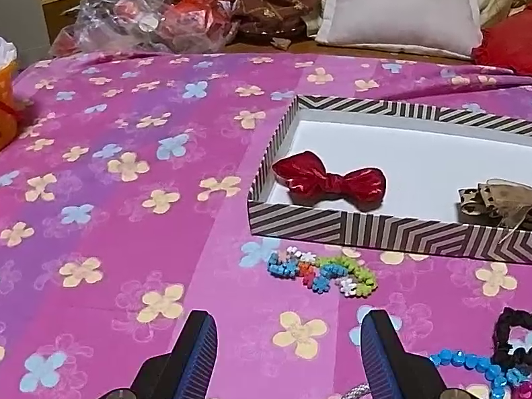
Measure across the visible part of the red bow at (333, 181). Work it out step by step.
Physical span: about 11.0 cm
Edges: (272, 166), (384, 194)
Apparent span = sqrt((384 - 272)^2 + (194 - 166)^2) = 115 px
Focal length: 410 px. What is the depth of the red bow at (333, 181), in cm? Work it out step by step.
Depth = focal length * physical span / apparent span = 410 * 11.0 / 115 = 39.2 cm
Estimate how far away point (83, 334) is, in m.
0.274
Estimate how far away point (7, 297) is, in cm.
29.8
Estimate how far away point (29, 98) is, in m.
0.627
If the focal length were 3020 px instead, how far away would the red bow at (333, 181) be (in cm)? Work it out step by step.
Depth = focal length * physical span / apparent span = 3020 * 11.0 / 115 = 288.9 cm
